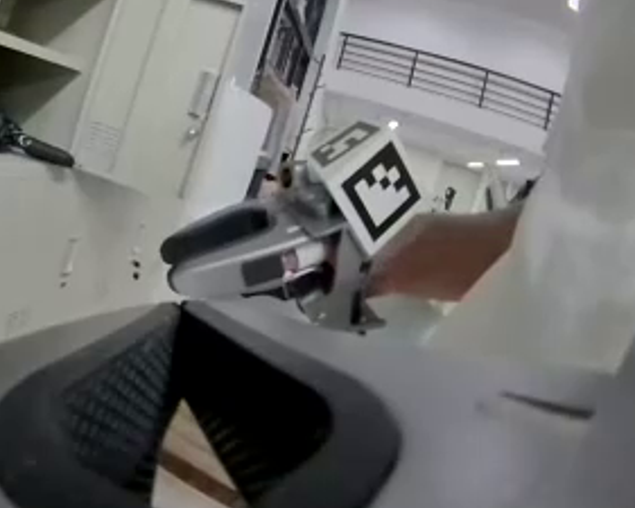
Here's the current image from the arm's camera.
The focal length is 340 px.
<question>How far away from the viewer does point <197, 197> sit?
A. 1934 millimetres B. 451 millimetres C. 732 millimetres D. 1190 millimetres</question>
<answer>D</answer>
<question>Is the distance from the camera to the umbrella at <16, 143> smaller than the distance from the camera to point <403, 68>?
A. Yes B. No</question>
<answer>A</answer>
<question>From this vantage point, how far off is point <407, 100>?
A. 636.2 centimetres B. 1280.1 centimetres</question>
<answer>A</answer>
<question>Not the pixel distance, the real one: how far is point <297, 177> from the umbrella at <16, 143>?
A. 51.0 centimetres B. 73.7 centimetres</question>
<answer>A</answer>
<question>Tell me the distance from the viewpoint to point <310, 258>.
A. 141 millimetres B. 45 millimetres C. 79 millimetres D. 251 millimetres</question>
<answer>D</answer>
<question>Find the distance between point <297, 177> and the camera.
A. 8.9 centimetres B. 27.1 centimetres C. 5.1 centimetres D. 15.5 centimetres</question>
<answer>B</answer>
